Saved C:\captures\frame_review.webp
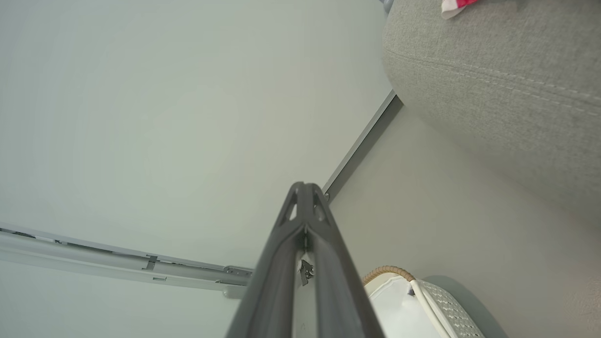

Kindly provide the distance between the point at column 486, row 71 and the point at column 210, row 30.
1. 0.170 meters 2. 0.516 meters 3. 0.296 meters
2
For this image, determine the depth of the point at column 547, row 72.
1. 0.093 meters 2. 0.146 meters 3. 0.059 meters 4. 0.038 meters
2
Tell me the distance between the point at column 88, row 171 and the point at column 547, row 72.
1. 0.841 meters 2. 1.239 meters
1
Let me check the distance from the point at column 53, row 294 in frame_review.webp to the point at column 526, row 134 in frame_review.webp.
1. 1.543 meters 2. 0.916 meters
2
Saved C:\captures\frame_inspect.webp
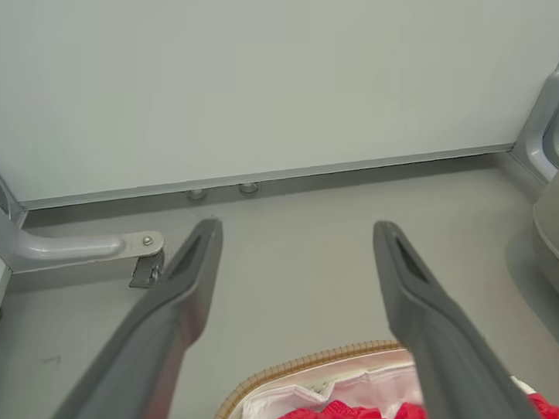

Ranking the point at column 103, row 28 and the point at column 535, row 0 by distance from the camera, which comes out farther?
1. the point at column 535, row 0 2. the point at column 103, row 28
1
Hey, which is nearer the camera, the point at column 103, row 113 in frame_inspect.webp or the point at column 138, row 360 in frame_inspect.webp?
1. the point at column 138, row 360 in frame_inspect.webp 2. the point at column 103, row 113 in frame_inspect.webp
1
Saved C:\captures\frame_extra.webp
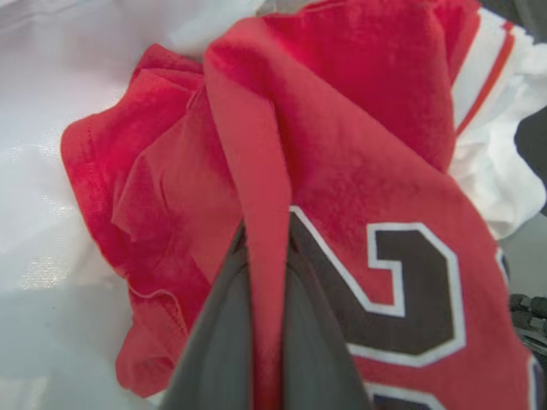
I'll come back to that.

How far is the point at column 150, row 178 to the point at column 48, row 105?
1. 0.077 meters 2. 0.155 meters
1
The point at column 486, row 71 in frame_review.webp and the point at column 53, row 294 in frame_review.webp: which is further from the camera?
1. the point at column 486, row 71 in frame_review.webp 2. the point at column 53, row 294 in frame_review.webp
2
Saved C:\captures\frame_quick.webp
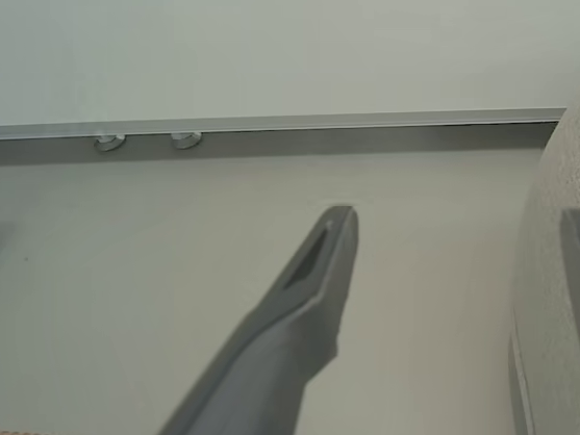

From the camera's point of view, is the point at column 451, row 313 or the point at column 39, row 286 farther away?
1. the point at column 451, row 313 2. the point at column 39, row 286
2
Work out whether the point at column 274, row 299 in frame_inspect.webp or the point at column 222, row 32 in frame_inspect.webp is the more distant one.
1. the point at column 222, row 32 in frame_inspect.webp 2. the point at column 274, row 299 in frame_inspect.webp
2
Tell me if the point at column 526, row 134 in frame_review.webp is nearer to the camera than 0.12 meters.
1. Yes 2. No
2
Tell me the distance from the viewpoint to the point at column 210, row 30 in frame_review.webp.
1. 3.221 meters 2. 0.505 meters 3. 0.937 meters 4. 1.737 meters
2
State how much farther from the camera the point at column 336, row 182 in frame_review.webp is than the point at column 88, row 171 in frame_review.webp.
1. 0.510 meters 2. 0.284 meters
2
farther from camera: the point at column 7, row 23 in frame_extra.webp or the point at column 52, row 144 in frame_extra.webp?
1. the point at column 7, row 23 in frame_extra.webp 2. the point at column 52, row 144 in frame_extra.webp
2
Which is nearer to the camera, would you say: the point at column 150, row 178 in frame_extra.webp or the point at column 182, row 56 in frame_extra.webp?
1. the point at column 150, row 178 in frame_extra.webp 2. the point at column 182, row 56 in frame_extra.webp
1
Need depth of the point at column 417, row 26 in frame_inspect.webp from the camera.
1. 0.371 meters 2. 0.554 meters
2
